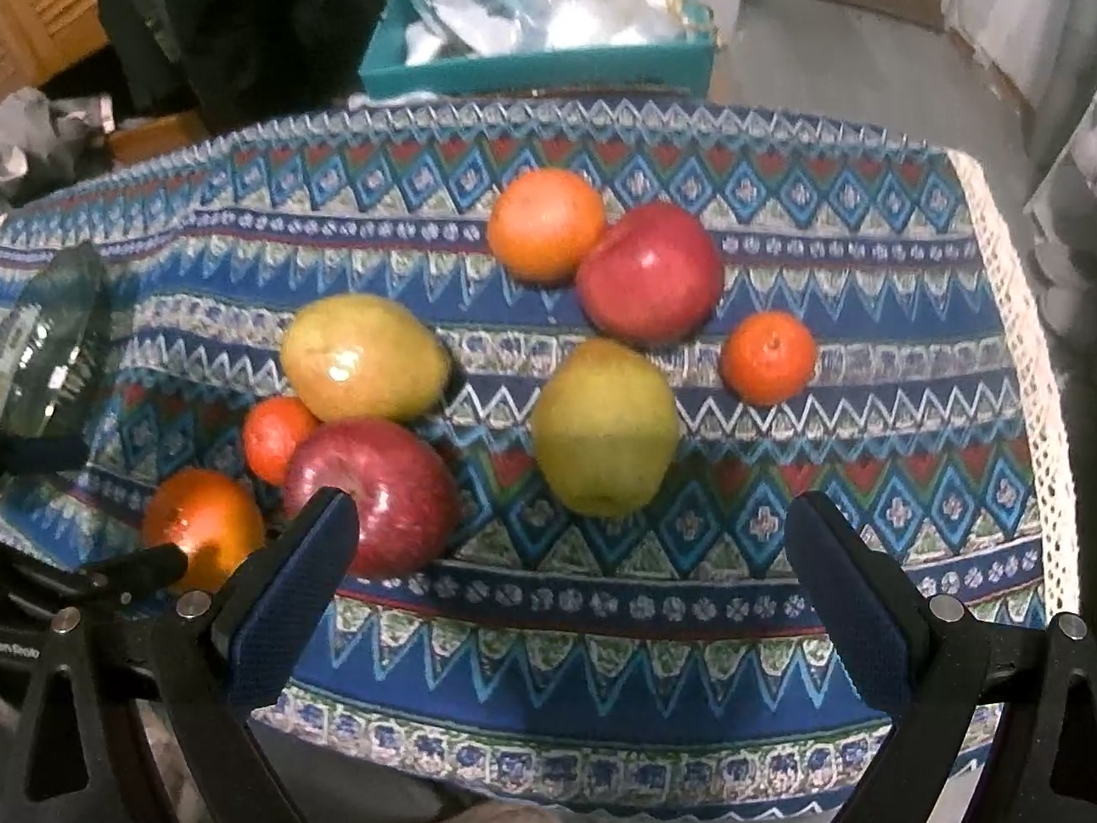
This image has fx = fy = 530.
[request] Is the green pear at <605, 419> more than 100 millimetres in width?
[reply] no
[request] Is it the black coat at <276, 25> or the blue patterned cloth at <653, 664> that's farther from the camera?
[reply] the black coat
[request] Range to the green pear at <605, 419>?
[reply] approximately 203 millimetres
